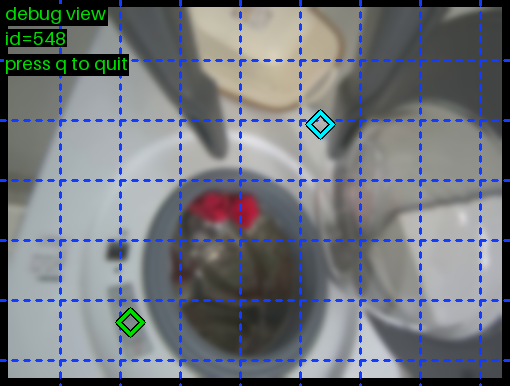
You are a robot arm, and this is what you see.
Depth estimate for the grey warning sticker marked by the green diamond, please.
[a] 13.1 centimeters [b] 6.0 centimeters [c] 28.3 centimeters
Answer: c
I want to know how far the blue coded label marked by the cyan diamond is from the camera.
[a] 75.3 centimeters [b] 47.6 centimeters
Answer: a
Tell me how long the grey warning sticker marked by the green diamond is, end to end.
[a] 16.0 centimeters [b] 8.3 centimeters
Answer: b
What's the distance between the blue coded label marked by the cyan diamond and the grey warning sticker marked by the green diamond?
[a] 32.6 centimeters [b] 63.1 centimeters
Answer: b
